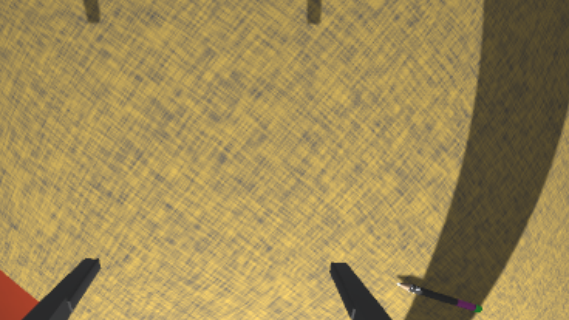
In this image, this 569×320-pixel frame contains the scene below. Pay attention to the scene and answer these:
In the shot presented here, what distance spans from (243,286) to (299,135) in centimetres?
11.6

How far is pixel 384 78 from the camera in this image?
0.200 meters

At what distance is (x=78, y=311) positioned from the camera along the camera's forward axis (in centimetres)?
21.6

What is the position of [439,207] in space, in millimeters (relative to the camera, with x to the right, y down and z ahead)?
(119, 34, 228)

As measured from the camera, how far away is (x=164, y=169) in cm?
19.7

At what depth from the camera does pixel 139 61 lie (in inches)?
7.05

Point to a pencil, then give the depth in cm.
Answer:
(441, 297), 24.4 cm

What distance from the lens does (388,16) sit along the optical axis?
191 millimetres

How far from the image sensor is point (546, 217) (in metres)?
0.249

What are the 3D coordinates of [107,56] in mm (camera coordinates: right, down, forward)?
(-108, -67, 175)

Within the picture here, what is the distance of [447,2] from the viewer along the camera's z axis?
0.192 metres

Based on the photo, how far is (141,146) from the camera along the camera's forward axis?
7.55 inches

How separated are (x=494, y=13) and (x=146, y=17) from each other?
0.802 feet
